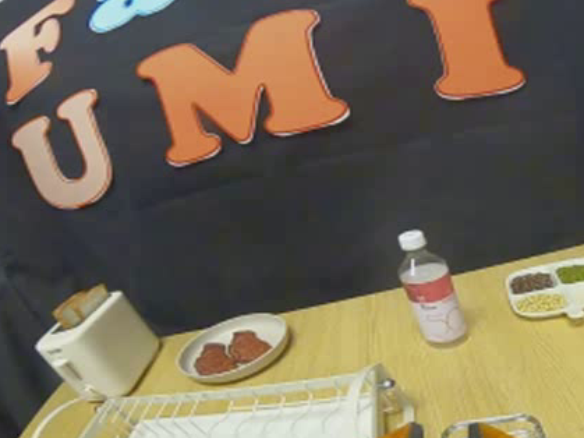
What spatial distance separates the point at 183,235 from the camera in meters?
0.732

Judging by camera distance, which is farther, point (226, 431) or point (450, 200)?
point (450, 200)

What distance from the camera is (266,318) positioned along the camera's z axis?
2.225 ft

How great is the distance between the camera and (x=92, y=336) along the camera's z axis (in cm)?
57.0

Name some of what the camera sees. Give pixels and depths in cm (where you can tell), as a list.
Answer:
- white toaster (99, 345): 57.9 cm
- plastic bottle (432, 288)
- small wire basket (508, 424)

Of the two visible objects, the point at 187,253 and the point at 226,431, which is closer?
the point at 226,431

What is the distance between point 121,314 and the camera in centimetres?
66.1

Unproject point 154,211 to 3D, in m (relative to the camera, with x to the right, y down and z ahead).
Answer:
(-0.274, -0.021, 0.728)

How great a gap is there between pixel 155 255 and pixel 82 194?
0.218 meters

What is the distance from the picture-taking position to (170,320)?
0.789 meters

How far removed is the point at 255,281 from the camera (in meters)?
0.727

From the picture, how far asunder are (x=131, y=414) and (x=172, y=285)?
0.978ft

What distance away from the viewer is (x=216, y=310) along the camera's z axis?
75.9cm

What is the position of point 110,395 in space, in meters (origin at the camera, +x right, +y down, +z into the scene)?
(-0.337, 0.287, 0.573)

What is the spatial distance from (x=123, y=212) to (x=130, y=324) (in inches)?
8.64

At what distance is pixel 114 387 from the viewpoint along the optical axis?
1.899 feet

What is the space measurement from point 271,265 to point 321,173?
190mm
